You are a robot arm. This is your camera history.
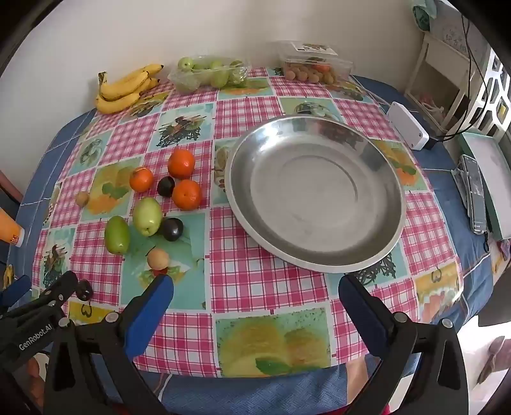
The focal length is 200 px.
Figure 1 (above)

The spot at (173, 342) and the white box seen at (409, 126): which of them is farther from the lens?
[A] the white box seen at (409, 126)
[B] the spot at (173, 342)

A

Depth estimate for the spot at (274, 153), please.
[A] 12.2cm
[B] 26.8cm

B

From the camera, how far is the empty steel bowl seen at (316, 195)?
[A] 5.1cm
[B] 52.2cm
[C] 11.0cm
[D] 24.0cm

D

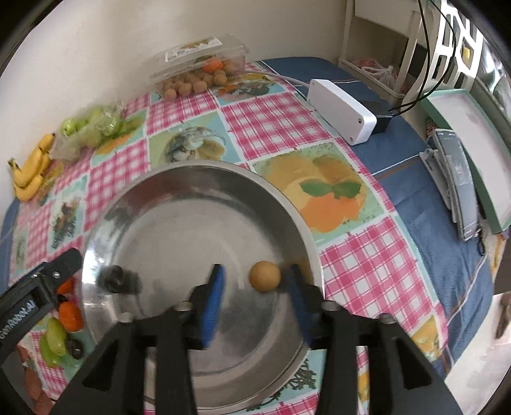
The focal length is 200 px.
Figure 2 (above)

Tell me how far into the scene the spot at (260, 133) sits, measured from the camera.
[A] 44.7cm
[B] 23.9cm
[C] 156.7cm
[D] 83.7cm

B

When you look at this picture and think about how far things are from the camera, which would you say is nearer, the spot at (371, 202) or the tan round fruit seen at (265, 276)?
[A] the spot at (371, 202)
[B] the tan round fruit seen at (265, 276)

B

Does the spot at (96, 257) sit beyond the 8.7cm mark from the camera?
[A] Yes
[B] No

A

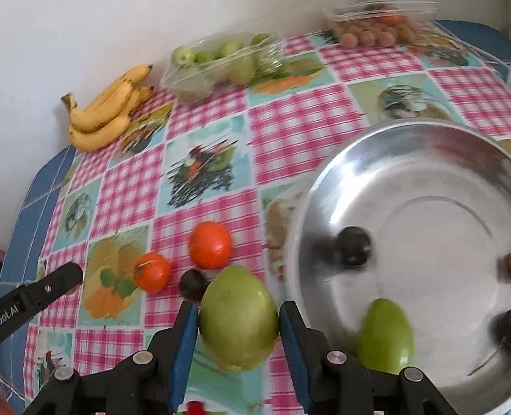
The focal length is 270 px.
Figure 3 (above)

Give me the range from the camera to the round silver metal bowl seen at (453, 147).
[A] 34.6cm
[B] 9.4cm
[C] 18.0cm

C

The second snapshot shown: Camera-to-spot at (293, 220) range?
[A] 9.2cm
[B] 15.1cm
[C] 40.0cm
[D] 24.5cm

B

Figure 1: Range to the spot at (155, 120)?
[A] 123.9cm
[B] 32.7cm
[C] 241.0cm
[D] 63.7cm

B

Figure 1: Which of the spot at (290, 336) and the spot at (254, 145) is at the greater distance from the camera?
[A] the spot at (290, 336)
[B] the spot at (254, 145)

B

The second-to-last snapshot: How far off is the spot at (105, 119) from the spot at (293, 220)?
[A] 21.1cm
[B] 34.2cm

B

